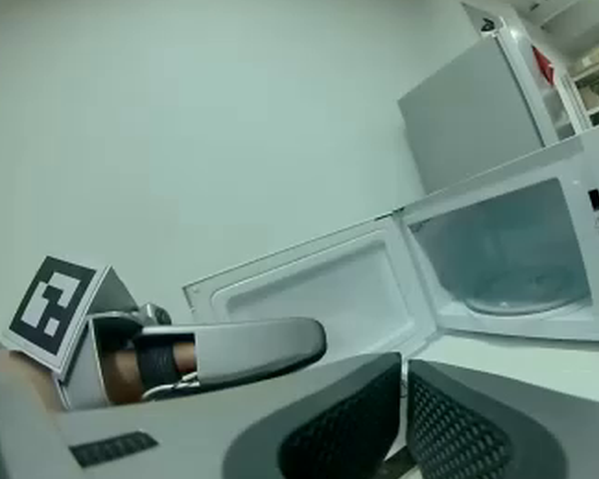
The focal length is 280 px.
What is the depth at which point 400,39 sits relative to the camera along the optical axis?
1.30 meters

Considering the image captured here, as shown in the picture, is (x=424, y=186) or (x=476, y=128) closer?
(x=476, y=128)

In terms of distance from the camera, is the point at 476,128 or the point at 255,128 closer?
the point at 476,128

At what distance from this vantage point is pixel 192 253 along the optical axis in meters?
0.96

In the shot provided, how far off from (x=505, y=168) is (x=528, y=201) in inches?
11.59

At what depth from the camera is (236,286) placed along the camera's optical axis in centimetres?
42.2

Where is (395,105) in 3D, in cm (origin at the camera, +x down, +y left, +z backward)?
(-65.1, -42.4, -120.6)

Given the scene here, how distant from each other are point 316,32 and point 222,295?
4.357ft

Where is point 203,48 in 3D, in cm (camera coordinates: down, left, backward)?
(-75.6, 44.8, -107.0)

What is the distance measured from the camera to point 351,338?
449 mm

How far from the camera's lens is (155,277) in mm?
932

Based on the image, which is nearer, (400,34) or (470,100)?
(470,100)

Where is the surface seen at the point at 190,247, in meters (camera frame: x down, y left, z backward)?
(0.028, 0.356, -0.964)

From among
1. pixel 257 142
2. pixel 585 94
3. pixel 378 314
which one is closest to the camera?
pixel 378 314

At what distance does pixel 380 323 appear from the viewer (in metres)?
0.46

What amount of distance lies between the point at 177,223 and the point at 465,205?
0.89 meters

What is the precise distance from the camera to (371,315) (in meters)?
0.46

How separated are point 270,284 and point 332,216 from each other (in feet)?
2.20

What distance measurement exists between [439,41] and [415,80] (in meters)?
0.50

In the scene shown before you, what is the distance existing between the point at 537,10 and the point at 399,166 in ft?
10.44

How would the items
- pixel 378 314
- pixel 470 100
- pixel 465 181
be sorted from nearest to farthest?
pixel 465 181, pixel 378 314, pixel 470 100

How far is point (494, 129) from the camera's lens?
2.418ft

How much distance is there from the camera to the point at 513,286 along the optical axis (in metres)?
0.40
